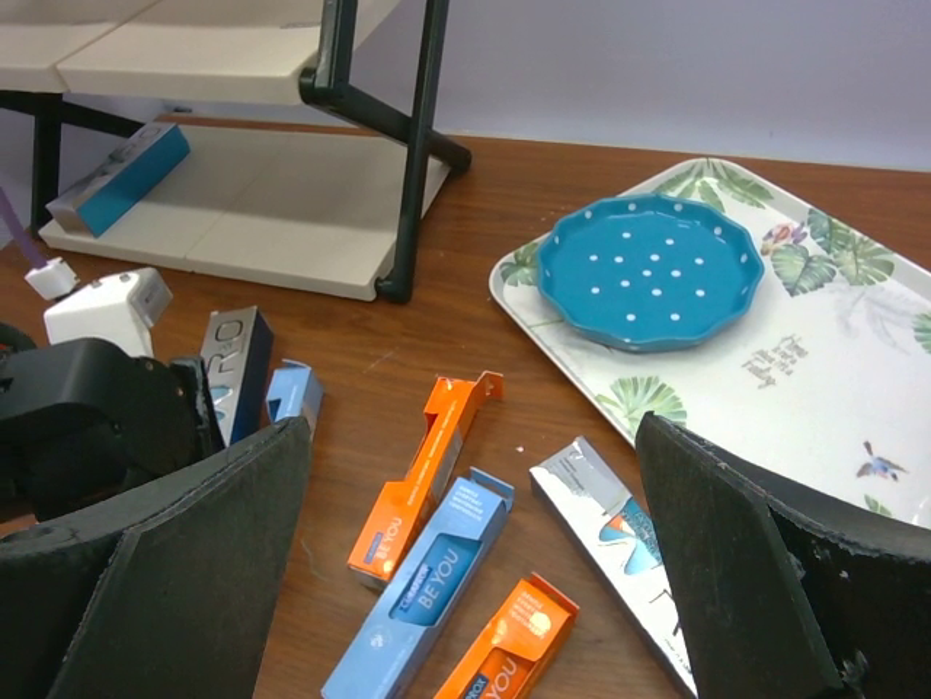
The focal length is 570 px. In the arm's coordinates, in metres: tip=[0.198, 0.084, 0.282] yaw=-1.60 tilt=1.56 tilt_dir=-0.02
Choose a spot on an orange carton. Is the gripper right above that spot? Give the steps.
Orange carton: pixel (405, 503)
Going straight down, the gripper lands at: (534, 644)
Offset right in the picture ~ -0.084 m
Offset up in the picture ~ 0.092 m
Picture right, in the arm's axes = (cos(yaw), sin(yaw)) = (cos(-1.60), sin(-1.60)) = (-0.029, -1.000)
Picture up, in the arm's axes = (-sin(yaw), cos(yaw)) = (1.000, -0.029)
Move = offset right * picture right + offset up * picture up = -0.084 * (-0.029, -1.000) + 0.092 * (1.000, -0.029) = (0.094, 0.081) m
Goal = tip + move = (0.198, 0.084) + (0.094, 0.081) = (0.292, 0.165) m
Distance to move = sqrt(0.094**2 + 0.081**2) = 0.124 m
Lined up (within 0.02 m)? 0.124 >= 0.02, so no
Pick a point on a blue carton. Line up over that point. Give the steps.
Blue carton: pixel (389, 648)
Going straight down, the gripper lands at: (534, 644)
Offset right in the picture ~ -0.087 m
Offset up in the picture ~ -0.001 m
Picture right, in the arm's axes = (cos(yaw), sin(yaw)) = (cos(-1.60), sin(-1.60)) = (-0.029, -1.000)
Picture up, in the arm's axes = (-sin(yaw), cos(yaw)) = (1.000, -0.029)
Move = offset right * picture right + offset up * picture up = -0.087 * (-0.029, -1.000) + (-0.001) * (1.000, -0.029) = (0.002, 0.087) m
Goal = tip + move = (0.198, 0.084) + (0.002, 0.087) = (0.200, 0.171) m
Distance to move = sqrt(0.002**2 + 0.087**2) = 0.087 m
Lined up before moving (within 0.02 m)? 0.087 >= 0.02, so no
